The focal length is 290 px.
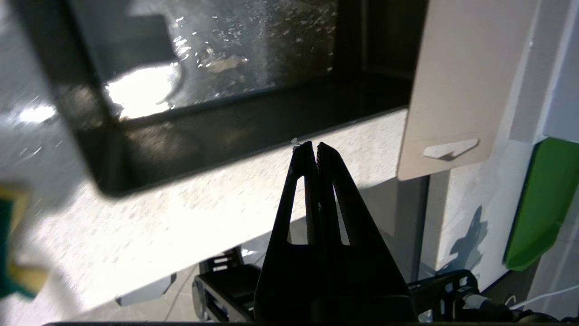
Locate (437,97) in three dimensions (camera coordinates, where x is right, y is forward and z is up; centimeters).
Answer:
(22.2, 43.7, 10.6)

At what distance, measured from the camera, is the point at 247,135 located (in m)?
0.357

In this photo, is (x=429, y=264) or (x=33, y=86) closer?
(x=33, y=86)

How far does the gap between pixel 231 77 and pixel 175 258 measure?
303mm

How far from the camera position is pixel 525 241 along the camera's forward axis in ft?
2.543

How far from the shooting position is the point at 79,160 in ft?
0.770

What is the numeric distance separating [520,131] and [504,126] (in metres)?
0.029

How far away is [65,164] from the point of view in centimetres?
22.9

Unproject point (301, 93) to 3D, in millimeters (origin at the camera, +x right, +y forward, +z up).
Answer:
(20, 503, 127)

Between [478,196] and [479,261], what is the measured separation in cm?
19.7

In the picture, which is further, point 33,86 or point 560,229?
point 560,229

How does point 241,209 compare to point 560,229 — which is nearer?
point 241,209

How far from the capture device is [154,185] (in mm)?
271

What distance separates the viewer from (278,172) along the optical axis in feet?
1.076

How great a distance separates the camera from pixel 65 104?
0.780 feet

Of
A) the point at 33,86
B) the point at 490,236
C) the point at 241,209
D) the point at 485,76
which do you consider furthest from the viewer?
the point at 490,236

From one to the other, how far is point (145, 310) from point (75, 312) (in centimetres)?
120.3

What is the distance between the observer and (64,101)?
0.238 meters

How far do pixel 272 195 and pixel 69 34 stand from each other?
0.300 metres

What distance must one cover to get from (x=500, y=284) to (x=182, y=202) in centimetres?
91.0

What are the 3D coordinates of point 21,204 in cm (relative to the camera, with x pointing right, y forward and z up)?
(-20.5, 22.3, -2.8)

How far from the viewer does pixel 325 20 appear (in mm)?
548

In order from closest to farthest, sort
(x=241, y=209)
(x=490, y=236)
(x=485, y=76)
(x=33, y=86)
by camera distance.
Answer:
1. (x=33, y=86)
2. (x=241, y=209)
3. (x=485, y=76)
4. (x=490, y=236)
